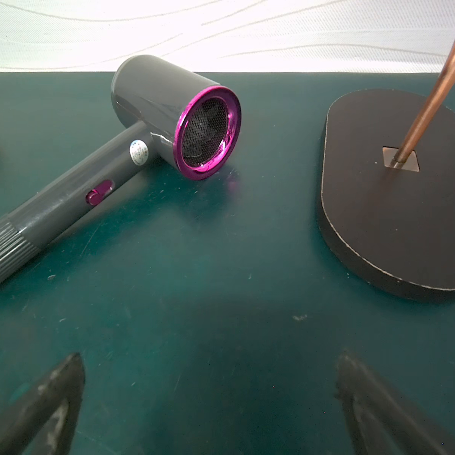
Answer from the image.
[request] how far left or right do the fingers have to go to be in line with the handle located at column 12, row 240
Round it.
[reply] left 14 cm
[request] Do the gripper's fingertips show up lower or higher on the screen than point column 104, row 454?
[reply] higher
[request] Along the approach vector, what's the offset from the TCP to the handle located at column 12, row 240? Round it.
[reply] approx. 9 cm
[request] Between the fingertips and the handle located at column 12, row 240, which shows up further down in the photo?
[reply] the fingertips
